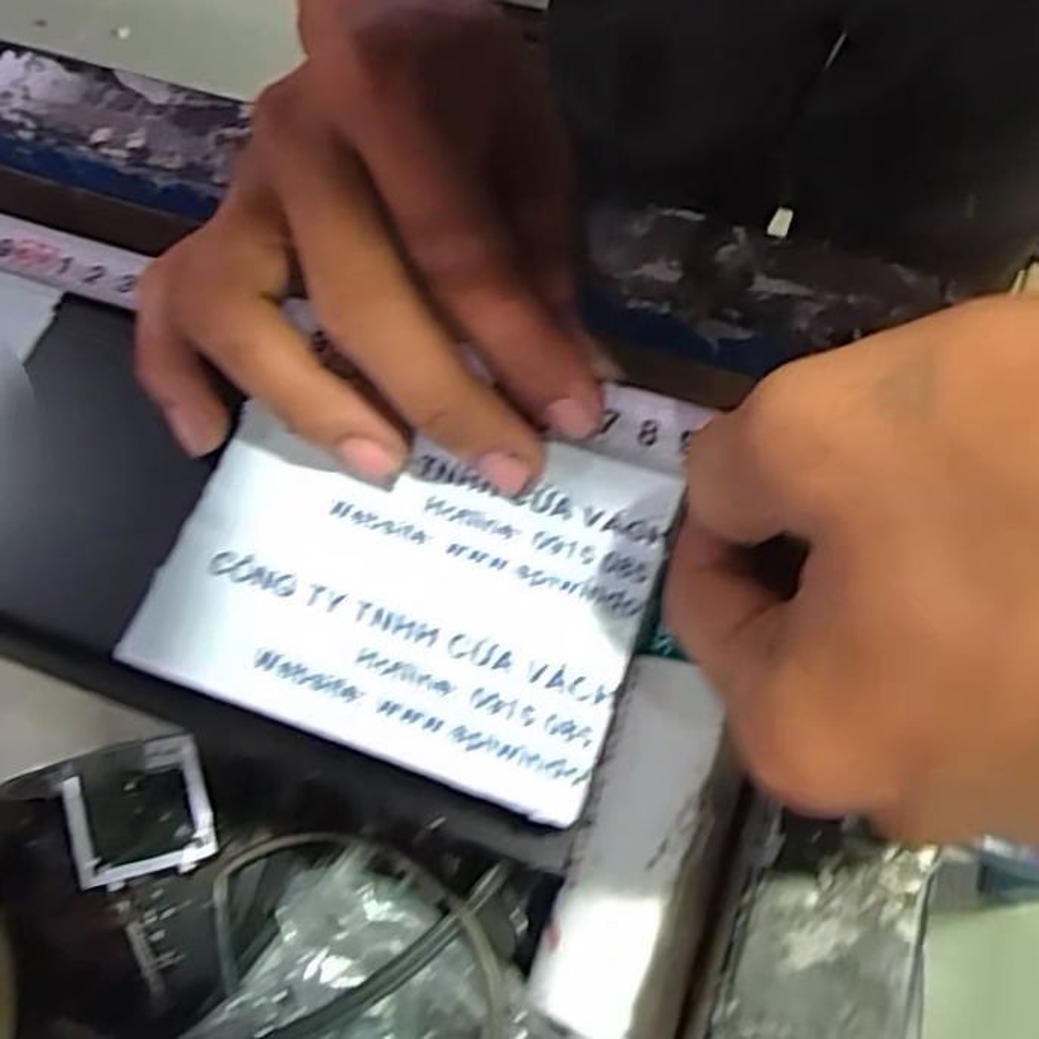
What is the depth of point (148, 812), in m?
0.305
